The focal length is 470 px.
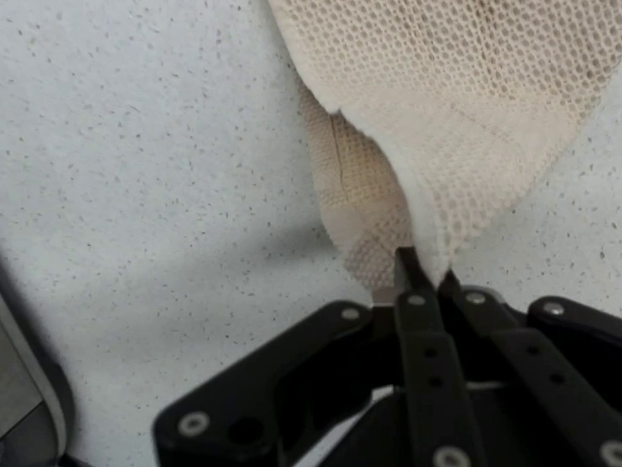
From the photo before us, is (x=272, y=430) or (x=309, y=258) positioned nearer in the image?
(x=272, y=430)

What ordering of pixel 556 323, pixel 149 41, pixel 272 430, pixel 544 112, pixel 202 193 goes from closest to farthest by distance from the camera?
pixel 272 430, pixel 556 323, pixel 544 112, pixel 149 41, pixel 202 193

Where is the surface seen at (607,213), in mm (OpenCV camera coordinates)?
(176, -12, 272)

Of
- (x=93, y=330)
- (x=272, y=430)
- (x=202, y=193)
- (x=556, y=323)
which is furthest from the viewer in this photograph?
(x=93, y=330)

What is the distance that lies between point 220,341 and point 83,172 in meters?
0.145

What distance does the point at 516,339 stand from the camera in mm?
98

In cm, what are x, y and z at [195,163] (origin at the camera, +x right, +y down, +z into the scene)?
(-7.1, -4.3, 29.5)

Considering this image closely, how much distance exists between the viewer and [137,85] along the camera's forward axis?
0.926 ft

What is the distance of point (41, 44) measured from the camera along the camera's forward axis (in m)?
0.281

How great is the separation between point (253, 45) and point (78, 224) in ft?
0.547

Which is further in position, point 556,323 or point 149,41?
point 149,41

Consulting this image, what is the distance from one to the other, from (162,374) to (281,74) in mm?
234

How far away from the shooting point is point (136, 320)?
343mm

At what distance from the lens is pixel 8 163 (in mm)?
311

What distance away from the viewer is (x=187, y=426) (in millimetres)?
85

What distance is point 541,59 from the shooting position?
0.232 meters

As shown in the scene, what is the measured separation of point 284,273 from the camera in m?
0.315

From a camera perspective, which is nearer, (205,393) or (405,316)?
(205,393)

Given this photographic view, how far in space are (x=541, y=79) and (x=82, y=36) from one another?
0.253 meters

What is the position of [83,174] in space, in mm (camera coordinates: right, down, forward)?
(-144, -38, 307)

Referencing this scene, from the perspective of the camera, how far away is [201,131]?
287 millimetres

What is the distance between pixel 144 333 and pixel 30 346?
0.076 m

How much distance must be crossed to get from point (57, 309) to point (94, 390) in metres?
0.071
